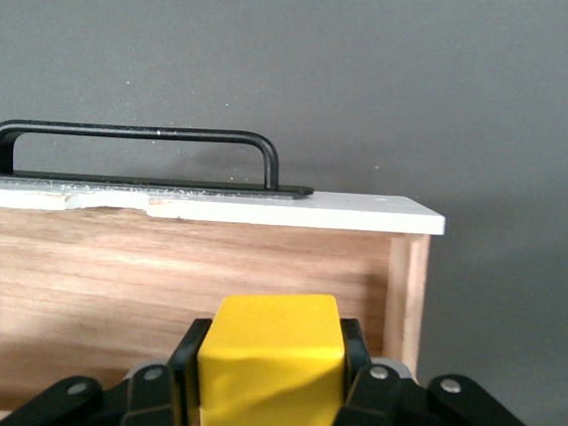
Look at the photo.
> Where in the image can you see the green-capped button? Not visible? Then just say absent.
absent
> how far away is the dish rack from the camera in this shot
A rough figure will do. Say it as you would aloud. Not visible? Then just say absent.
absent
